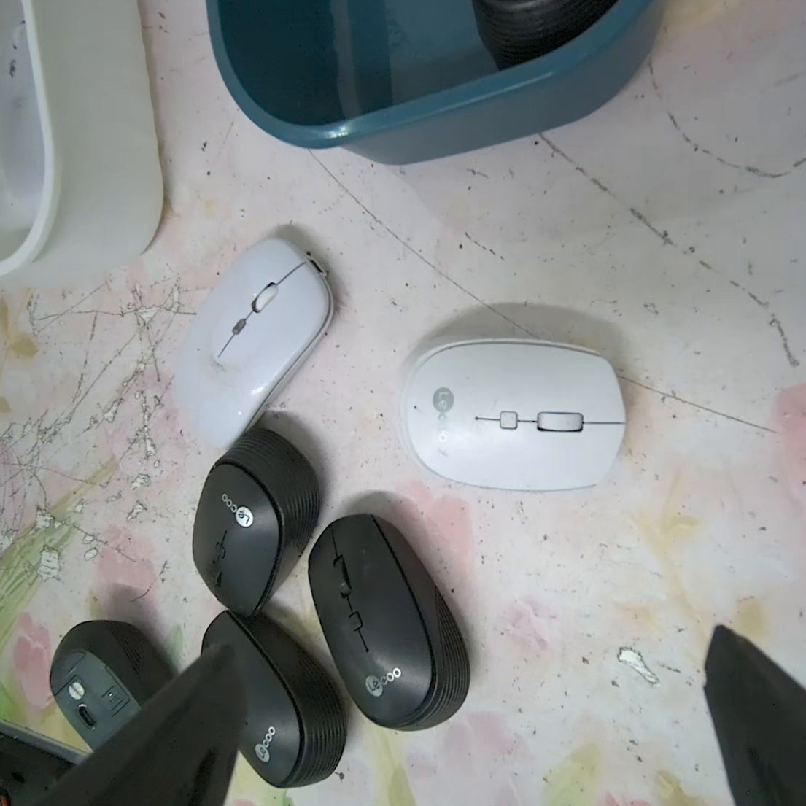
Q: How far is the loose white mouse seen at (511, 416) laterally from where the fingertips are? [cm]
A: 1.4 cm right
Q: How far must the jaws travel forward to reach the level of the loose white mouse seen at (511, 416)? [cm]
A: ~10.0 cm
